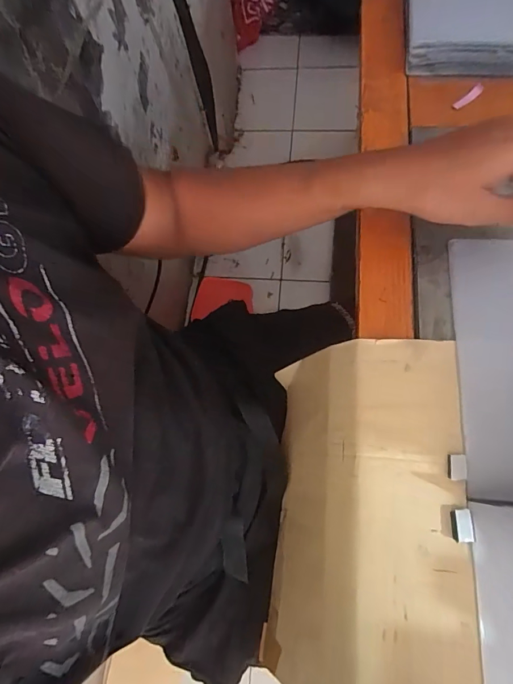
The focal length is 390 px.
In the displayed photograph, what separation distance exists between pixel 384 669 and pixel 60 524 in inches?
9.87

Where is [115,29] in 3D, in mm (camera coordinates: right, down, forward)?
(-262, -580, 717)

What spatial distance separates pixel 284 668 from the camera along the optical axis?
359mm

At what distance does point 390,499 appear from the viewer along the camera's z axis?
1.023ft

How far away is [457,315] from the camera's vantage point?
1.190ft

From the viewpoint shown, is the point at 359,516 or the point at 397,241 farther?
the point at 397,241

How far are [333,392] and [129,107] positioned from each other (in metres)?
0.797

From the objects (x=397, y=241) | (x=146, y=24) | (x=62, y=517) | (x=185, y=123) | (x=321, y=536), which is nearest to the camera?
(x=62, y=517)

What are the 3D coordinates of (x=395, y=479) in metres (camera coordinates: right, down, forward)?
(0.113, 0.112, 0.315)

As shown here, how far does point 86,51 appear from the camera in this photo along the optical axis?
25.16 inches

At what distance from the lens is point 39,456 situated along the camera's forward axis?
0.229 meters

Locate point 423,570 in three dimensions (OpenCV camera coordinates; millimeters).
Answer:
(127, 174, 295)

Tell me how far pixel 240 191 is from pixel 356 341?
0.189 m

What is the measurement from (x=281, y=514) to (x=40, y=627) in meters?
0.257

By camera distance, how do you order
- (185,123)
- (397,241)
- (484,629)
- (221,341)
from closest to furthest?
(484,629) < (397,241) < (221,341) < (185,123)

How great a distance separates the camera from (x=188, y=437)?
337mm

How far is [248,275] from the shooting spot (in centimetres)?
129.1

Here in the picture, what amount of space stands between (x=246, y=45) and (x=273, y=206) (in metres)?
1.664

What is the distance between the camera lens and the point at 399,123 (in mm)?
441

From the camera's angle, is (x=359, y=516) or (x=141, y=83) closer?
(x=359, y=516)

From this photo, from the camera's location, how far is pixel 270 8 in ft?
5.272

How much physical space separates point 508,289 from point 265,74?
1624 mm

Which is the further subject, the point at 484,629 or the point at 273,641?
the point at 273,641
